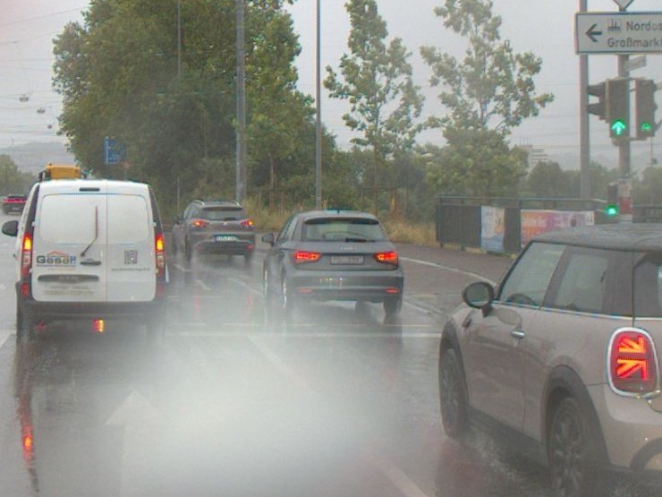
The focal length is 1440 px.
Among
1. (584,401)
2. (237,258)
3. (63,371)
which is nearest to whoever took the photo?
(584,401)

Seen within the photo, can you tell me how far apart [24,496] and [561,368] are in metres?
9.27

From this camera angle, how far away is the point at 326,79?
49.6 m

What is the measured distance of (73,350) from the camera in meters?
15.8

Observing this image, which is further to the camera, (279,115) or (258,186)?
(258,186)

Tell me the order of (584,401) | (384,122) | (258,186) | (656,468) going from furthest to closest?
(258,186), (384,122), (584,401), (656,468)

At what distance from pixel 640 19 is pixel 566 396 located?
50.2ft

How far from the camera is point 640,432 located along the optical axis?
6881mm

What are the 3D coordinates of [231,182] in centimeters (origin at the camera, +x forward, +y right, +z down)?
(7117, -490, -312)

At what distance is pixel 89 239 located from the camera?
15.8 meters

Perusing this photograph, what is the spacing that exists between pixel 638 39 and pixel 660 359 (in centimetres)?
1567

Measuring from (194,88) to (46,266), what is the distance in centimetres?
6064

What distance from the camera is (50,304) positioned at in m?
15.7

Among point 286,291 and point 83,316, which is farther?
point 286,291

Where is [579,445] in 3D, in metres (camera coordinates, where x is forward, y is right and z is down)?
(7.28, 1.20, 0.91)

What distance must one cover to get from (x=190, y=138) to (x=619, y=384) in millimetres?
69416

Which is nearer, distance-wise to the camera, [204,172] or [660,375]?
[660,375]

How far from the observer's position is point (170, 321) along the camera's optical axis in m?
16.1

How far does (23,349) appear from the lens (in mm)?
15213

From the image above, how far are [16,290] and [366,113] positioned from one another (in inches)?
1384

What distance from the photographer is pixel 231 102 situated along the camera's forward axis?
7634 centimetres

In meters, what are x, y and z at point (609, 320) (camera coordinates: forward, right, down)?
(7.38, 1.36, 0.33)

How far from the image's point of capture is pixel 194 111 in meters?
75.1
